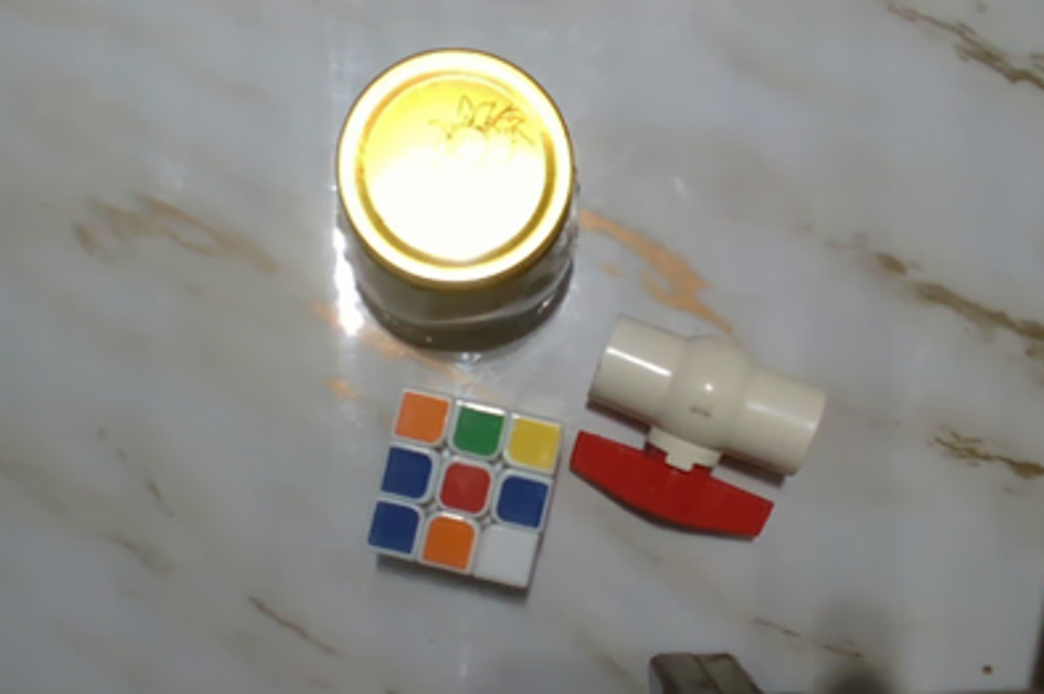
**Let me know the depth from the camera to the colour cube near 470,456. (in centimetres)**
38.2 cm

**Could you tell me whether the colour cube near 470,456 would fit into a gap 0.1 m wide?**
Yes

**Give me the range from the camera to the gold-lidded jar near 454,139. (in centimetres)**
35.5 cm

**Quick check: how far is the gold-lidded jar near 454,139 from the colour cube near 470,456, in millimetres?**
99 mm

